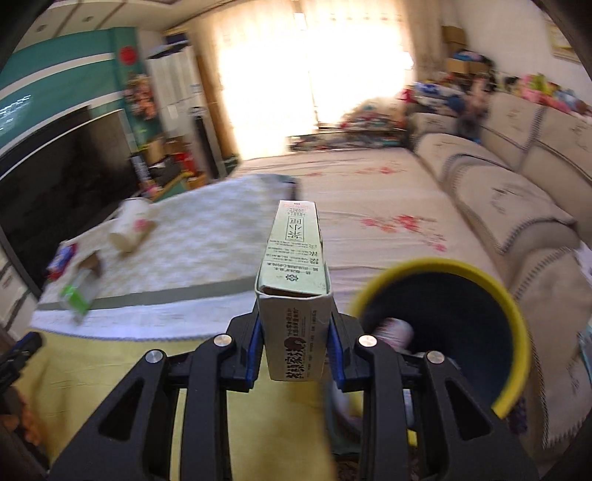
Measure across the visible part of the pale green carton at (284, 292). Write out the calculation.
Real span ≈ 2.9 cm
Opposite edges: (257, 297), (330, 285)
Span in the image = √((330 - 257)² + (297 - 285)²) = 74 px
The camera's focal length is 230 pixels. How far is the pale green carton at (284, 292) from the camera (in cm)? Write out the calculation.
Depth = focal length × real span / span in the image = 230 × 2.9 / 74 = 9.0 cm
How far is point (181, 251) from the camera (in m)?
0.31
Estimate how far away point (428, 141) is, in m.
1.44
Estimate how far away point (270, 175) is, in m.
0.45
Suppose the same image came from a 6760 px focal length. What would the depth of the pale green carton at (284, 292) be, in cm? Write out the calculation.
Depth = focal length × real span / span in the image = 6760 × 2.9 / 74 = 264.9 cm
